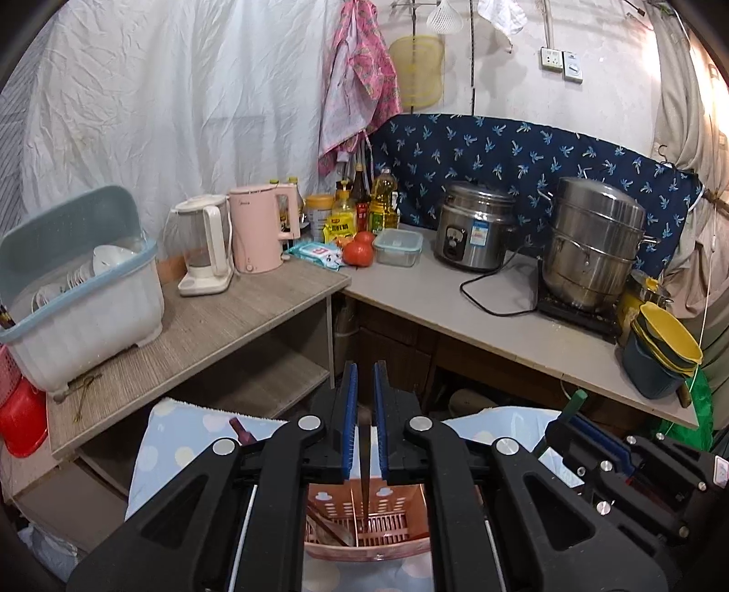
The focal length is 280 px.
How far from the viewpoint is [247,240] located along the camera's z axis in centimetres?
67.8

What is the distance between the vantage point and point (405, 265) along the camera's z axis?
0.842 meters

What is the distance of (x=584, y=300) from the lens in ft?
1.841

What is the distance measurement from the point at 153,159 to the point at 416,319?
0.779 m

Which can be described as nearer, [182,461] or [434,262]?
[182,461]

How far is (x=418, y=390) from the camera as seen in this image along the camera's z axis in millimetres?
898

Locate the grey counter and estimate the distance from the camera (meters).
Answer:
[499, 323], 0.604 meters

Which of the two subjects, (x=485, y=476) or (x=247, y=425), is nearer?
(x=485, y=476)

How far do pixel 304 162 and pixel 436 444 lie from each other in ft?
3.440

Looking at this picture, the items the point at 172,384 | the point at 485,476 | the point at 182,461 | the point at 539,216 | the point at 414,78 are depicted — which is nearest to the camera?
the point at 485,476

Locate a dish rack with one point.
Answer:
(77, 290)

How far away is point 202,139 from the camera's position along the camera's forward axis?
23.83 inches

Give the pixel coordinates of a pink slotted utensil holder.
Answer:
(395, 540)

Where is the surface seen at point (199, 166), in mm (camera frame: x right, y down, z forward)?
(-452, -352, 608)

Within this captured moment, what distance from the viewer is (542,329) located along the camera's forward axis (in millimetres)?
586

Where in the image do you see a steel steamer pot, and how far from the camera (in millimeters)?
(592,246), 491 millimeters

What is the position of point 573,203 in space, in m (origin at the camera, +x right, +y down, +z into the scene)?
(0.497, -0.221, 0.506)

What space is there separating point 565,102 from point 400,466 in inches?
49.06

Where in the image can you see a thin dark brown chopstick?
[366,473]

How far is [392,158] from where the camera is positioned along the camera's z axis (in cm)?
113.9

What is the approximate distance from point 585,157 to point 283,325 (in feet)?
4.034

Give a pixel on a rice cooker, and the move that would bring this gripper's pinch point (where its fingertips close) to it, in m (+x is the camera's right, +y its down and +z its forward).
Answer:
[474,227], offset (0.316, -0.233, 0.621)

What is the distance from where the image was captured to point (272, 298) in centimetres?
61.5
